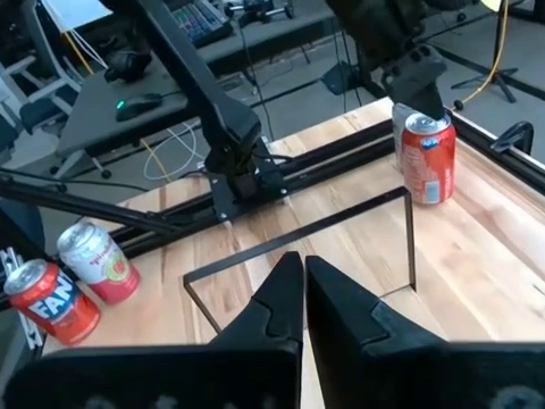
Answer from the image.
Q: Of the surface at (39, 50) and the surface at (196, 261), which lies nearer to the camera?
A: Pretty sure it's the surface at (196, 261).
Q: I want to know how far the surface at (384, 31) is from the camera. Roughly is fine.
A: It's about 0.4 m away.
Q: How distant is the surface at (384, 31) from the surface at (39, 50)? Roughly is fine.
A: Straight line: 2.9 m.
